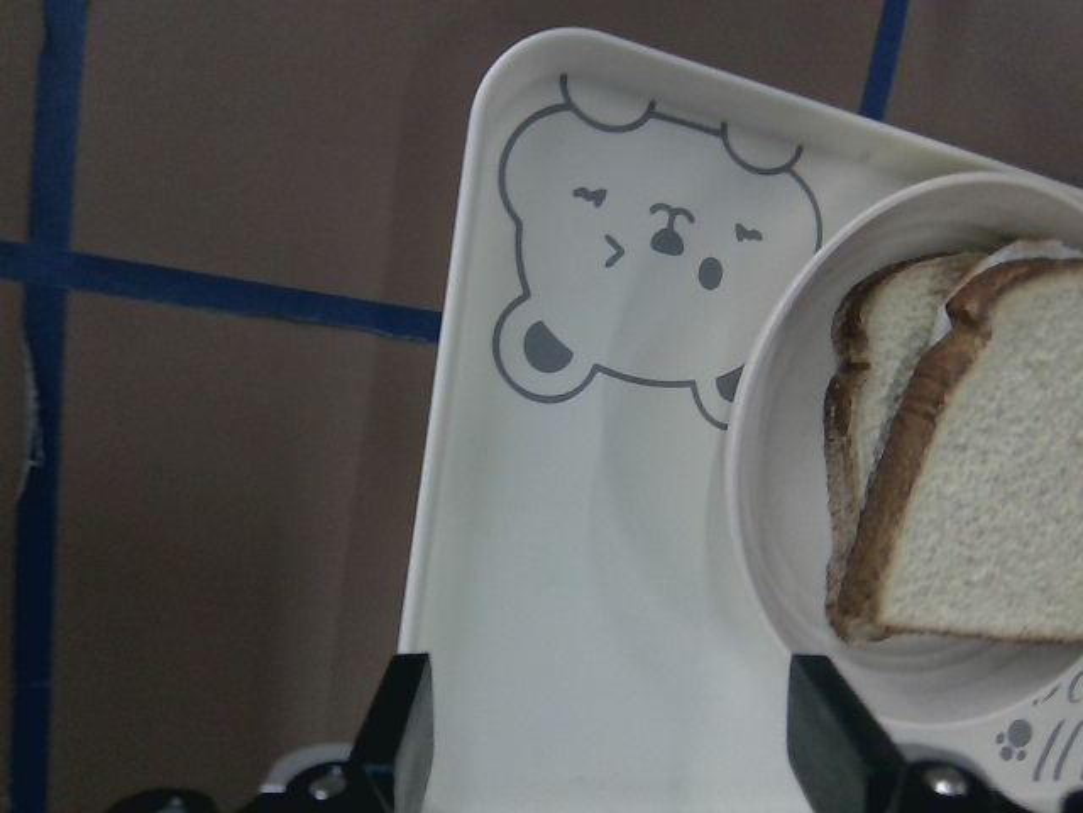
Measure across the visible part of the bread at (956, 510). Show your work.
True span: about 12.1 cm
Edges: (956, 295), (956, 634)
Apparent span = 634 - 295 = 339 px
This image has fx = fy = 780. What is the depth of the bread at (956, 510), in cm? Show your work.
Depth = focal length * true span / apparent span = 780 * 12.1 / 339 = 27.8 cm
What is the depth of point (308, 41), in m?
0.222
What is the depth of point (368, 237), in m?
0.234
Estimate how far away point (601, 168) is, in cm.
25.1
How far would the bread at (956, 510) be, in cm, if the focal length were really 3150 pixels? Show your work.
Depth = focal length * true span / apparent span = 3150 * 12.1 / 339 = 112.4 cm
